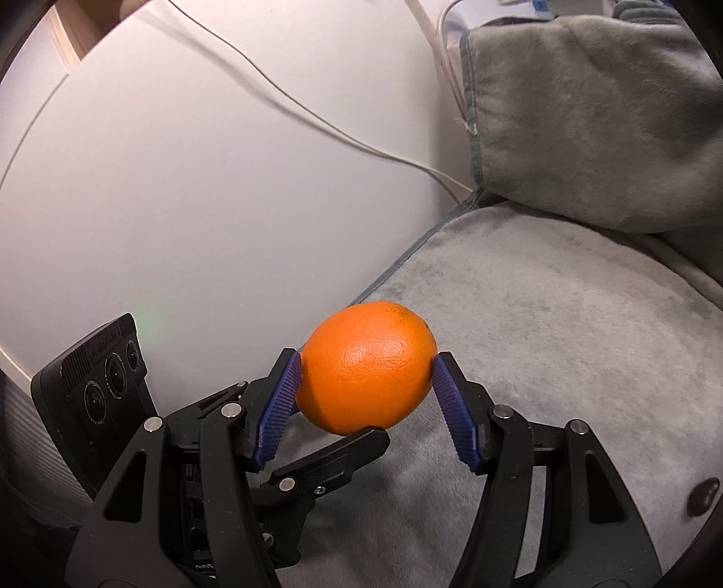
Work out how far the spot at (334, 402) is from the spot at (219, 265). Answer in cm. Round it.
It's about 18 centimetres.

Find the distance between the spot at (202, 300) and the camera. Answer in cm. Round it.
That's 23 centimetres.

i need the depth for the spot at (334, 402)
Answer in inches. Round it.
Depth: 4 inches.

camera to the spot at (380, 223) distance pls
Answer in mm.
Roughly 290 millimetres from the viewpoint.

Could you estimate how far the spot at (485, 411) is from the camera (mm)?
72 millimetres, roughly.

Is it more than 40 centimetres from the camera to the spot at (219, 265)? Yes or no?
no

